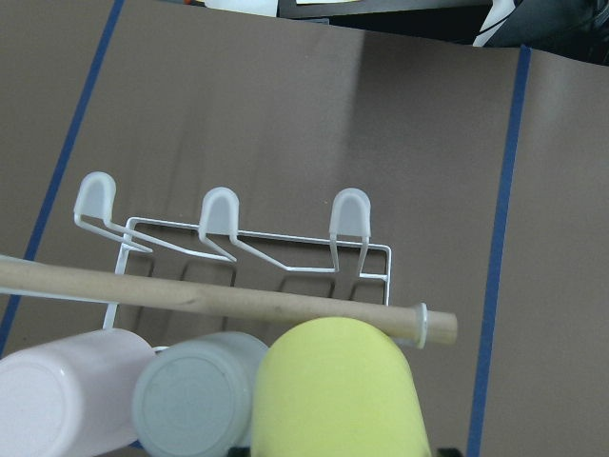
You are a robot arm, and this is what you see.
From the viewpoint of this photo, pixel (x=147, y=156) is 40.8 centimetres away.
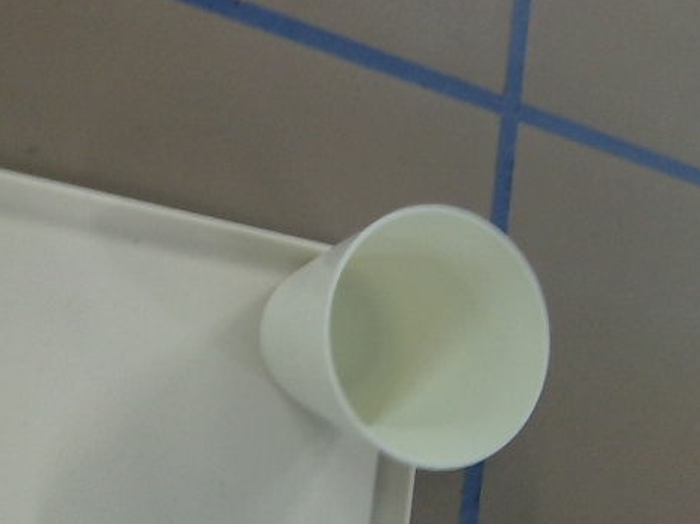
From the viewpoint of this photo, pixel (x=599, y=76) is 36.1 centimetres away.
